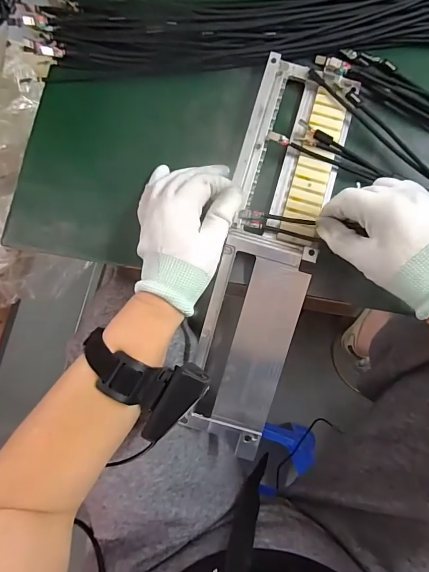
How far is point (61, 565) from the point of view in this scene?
0.280 meters

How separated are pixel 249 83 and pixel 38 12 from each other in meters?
0.228

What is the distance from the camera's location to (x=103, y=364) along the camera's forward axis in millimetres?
294

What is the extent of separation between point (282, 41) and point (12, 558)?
510 millimetres

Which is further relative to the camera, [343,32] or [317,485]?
[317,485]

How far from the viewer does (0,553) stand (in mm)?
255

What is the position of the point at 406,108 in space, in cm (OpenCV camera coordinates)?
(20.4, -18.6, 36.4)

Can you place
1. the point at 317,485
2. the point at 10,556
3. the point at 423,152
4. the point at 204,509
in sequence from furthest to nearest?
the point at 317,485 → the point at 204,509 → the point at 423,152 → the point at 10,556

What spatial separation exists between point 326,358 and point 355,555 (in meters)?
0.692

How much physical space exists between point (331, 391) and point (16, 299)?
832 mm

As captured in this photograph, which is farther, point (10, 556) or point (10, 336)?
point (10, 336)

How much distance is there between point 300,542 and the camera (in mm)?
366

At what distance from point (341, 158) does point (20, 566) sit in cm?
42.7

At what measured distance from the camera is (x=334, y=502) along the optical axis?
39.9 cm

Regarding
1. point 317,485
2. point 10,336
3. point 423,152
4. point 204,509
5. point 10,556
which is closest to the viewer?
point 10,556

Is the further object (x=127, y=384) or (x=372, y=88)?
(x=372, y=88)

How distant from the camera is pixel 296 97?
1.248 feet

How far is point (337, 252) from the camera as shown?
0.302 m

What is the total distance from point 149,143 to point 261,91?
127mm

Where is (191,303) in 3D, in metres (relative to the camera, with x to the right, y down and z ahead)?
(-0.017, 0.015, 0.304)

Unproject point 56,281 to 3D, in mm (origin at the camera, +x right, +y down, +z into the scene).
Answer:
(-330, -9, 795)

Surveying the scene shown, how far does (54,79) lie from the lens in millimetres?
397

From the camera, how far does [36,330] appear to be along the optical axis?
777 millimetres
